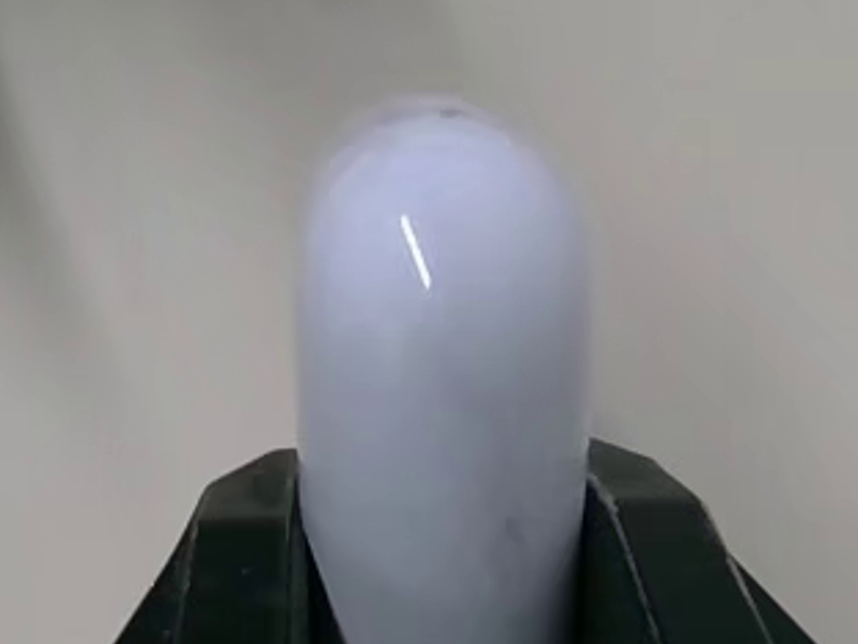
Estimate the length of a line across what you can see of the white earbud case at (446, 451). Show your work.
Actual size ≈ 2.0 cm
Endpoints: (301, 451), (587, 451)
Size in pixels = 587 − 301 = 286 px
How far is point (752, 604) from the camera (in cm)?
6.7
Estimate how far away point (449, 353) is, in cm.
6.8
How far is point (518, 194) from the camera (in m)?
0.071
